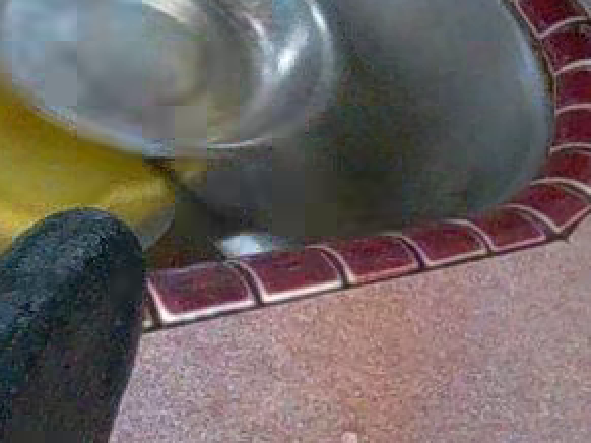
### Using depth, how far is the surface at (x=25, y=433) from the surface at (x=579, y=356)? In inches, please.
5.4 inches

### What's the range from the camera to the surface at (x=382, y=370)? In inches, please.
6.2 inches

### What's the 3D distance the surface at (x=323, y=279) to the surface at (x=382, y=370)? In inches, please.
0.9 inches

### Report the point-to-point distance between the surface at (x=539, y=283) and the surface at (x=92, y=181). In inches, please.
6.3 inches

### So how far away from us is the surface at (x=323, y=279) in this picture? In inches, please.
6.5 inches

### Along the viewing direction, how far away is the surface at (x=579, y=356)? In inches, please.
6.9 inches

